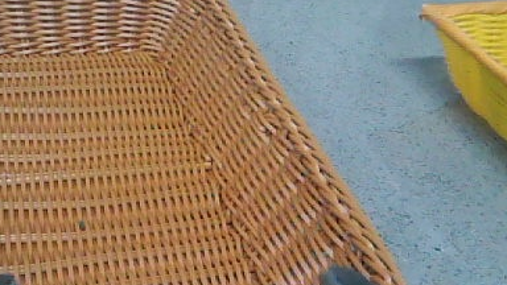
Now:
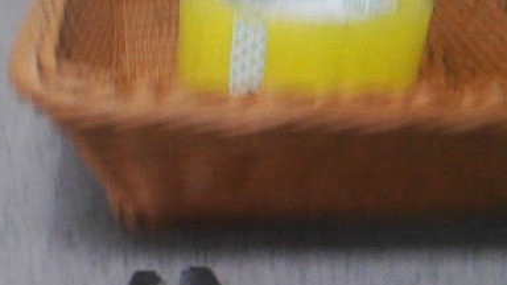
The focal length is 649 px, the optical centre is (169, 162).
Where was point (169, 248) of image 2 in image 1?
out of view
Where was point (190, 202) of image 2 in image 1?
out of view
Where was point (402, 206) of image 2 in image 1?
out of view
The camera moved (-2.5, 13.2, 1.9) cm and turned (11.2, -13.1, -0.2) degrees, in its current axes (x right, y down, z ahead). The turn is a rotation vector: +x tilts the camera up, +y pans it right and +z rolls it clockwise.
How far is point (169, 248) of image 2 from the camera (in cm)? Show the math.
In image 1: out of view, so can't triangulate
Estimated depth ≈ 22.9 cm
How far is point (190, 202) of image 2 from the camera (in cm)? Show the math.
In image 1: out of view, so can't triangulate
Estimated depth ≈ 22.1 cm
